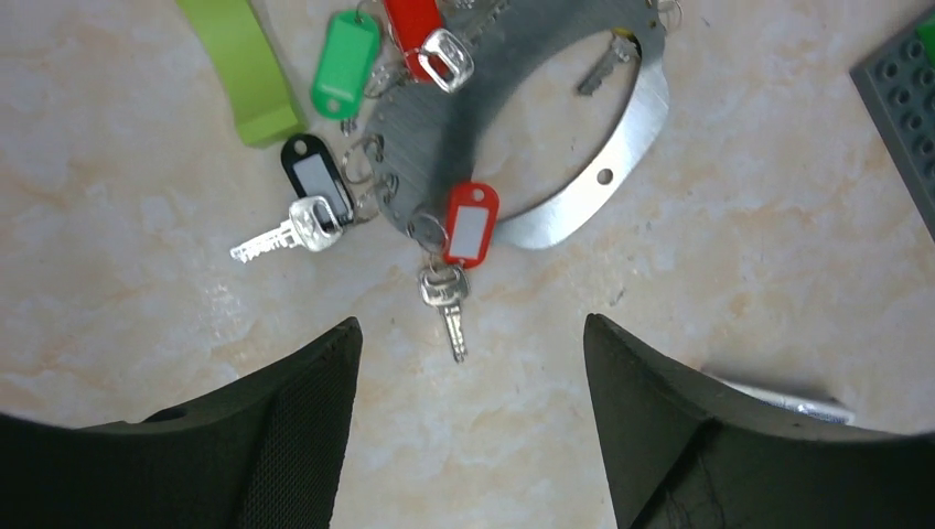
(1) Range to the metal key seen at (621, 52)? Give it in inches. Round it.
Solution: Maybe 9 in.
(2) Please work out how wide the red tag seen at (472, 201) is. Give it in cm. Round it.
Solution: Around 2 cm, I'd say.
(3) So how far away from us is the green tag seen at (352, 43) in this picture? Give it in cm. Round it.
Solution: Close to 21 cm.
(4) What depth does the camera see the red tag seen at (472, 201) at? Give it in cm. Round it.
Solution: The red tag seen at (472, 201) sits about 22 cm away.
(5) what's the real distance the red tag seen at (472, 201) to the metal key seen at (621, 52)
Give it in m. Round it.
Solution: Roughly 0.11 m.
